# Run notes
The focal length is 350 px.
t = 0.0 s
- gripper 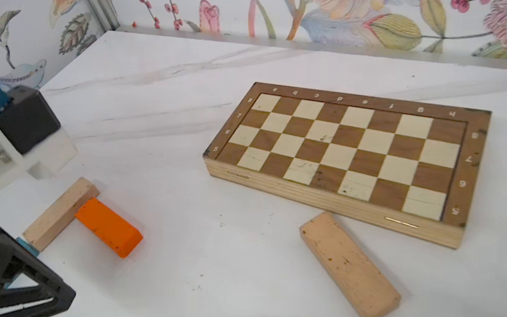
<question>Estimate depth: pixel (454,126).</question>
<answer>~318 millimeters</answer>
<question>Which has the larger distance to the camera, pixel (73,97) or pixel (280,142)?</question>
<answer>pixel (73,97)</answer>
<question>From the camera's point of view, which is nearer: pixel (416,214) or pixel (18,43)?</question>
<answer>pixel (416,214)</answer>
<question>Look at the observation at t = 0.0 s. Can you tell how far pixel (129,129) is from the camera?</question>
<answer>~483 millimeters</answer>
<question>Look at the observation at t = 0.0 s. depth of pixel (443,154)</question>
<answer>~301 millimeters</answer>
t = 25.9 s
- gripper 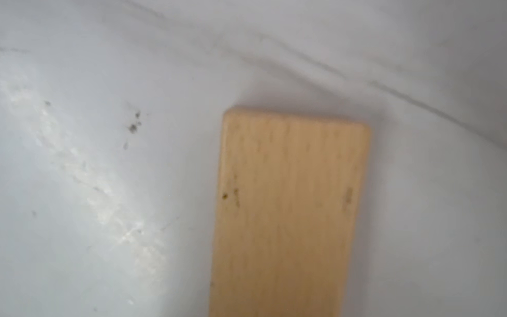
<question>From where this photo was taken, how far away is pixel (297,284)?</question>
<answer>~74 millimeters</answer>
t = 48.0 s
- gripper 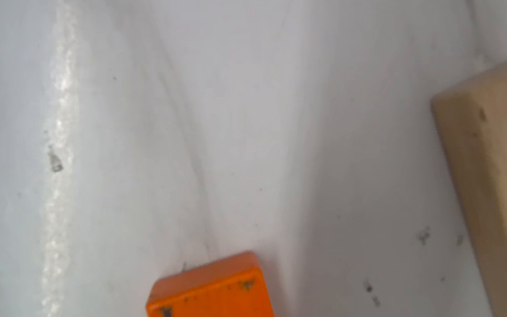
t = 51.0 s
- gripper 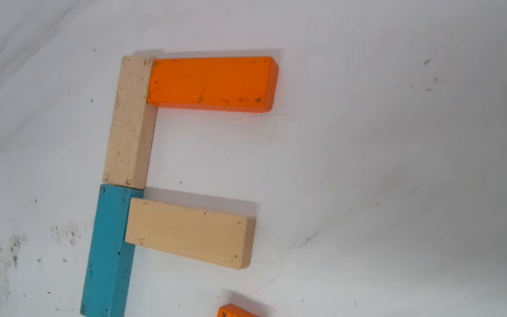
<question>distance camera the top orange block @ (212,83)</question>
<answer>~226 millimeters</answer>
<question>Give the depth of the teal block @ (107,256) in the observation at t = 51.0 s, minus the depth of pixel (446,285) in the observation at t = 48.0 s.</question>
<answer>132 millimeters</answer>
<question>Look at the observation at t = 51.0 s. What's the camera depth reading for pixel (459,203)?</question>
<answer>~173 millimeters</answer>
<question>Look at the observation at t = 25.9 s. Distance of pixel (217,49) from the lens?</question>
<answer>~80 millimeters</answer>
